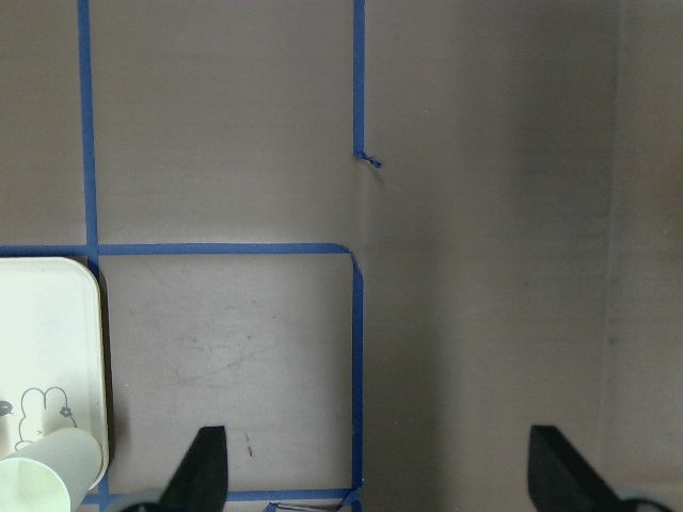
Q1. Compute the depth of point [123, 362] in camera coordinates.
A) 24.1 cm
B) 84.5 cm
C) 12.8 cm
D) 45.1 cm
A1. D) 45.1 cm

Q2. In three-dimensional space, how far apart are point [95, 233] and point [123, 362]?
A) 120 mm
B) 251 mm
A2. A) 120 mm

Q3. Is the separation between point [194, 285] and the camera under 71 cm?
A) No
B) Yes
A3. B) Yes

